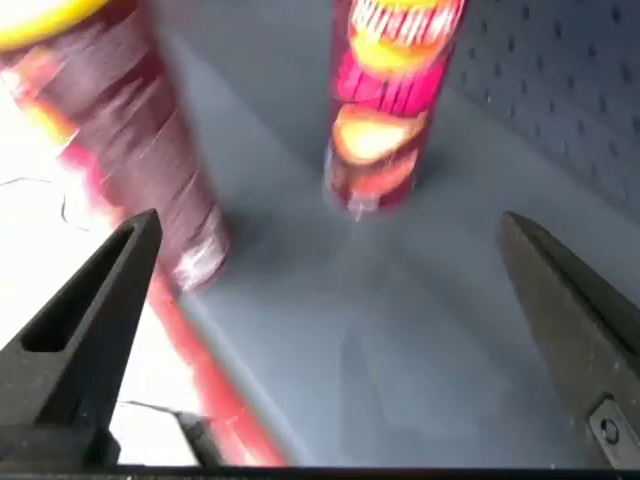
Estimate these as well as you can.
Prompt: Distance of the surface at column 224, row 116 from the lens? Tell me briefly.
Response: Its depth is about 38.6 cm.

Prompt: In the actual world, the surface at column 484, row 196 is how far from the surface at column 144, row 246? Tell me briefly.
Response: roughly 29.5 cm

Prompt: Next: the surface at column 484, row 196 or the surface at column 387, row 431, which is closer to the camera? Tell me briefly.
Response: The surface at column 387, row 431 is nearer the lens.

